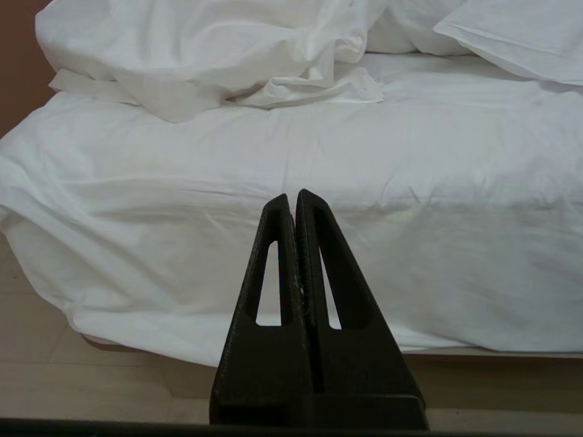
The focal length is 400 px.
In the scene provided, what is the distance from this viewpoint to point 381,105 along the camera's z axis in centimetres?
51.7

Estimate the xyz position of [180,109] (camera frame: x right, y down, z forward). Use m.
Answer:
(-0.138, -0.135, 0.480)

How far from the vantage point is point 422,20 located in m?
0.621

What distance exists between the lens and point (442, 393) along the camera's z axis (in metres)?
0.797

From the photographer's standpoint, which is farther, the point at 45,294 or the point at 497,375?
the point at 497,375

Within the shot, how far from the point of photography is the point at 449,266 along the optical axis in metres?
0.479

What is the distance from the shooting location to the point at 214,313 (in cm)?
54.5

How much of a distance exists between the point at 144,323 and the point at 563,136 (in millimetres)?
569

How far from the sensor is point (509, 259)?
1.543ft

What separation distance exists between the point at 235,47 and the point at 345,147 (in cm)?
18.0

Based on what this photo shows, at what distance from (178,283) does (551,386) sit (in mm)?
753

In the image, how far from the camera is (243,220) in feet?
1.487

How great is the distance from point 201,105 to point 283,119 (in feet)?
0.348

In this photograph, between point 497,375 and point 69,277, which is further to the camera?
point 497,375

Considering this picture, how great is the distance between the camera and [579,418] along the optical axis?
780mm

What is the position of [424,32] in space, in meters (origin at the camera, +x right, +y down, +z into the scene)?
(0.204, -0.290, 0.636)

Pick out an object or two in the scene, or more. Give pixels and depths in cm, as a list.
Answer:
- duvet (209, 54): 47.6 cm
